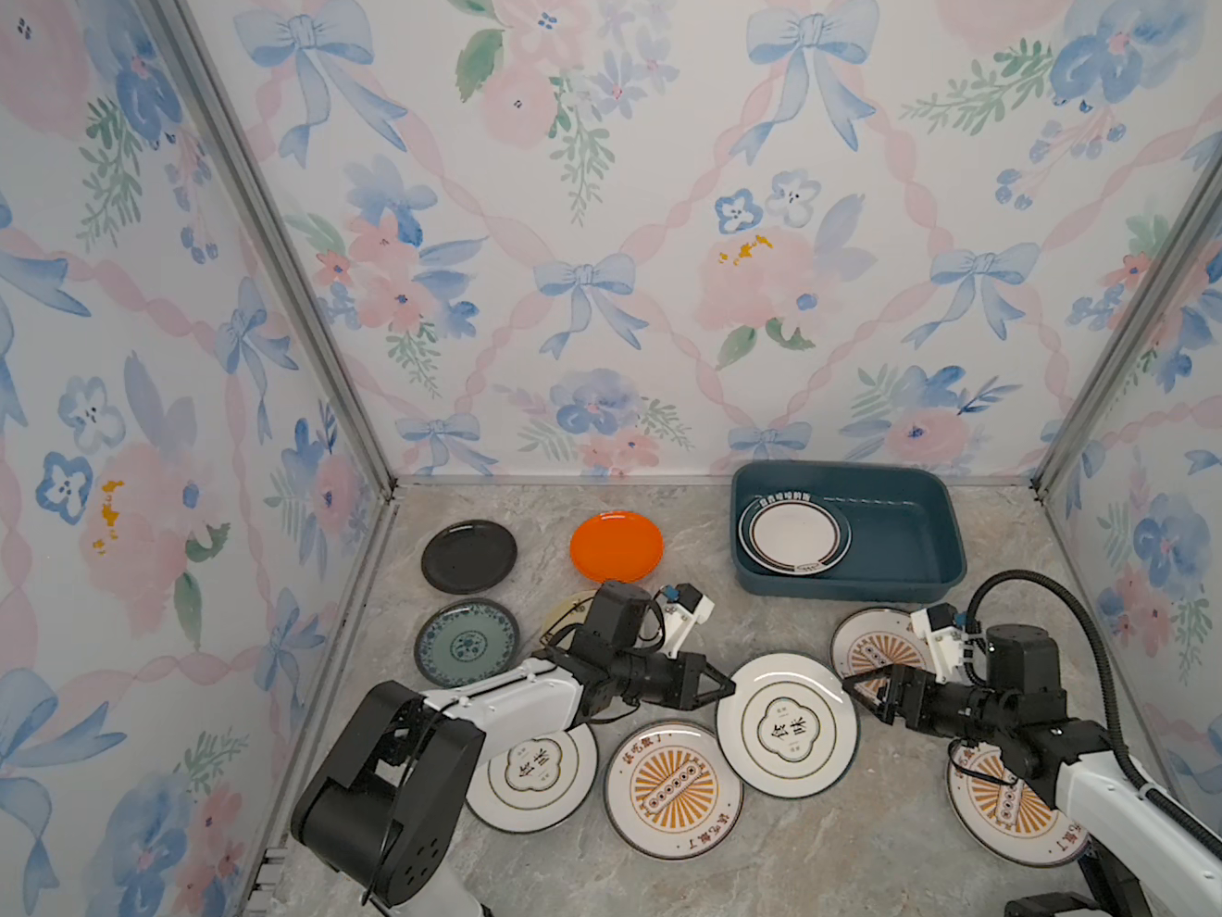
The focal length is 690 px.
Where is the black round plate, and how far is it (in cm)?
(465, 556), 112.2 cm
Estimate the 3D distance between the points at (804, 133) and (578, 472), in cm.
64.9
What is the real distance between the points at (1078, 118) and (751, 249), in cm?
40.9
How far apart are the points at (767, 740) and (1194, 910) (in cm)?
44.7
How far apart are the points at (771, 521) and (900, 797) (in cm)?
47.3
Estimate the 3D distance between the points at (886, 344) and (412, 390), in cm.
75.5
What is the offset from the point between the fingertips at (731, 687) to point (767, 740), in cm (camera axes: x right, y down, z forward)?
4.3, 6.2, -1.6
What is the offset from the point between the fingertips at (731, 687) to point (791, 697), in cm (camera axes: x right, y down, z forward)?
7.7, 1.3, 0.9
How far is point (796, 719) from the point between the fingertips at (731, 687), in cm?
8.9
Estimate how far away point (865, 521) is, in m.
1.158
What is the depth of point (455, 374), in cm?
110.1
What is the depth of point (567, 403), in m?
1.148
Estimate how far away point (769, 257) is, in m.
0.957
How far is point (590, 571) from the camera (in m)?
1.101
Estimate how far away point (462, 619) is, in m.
1.043
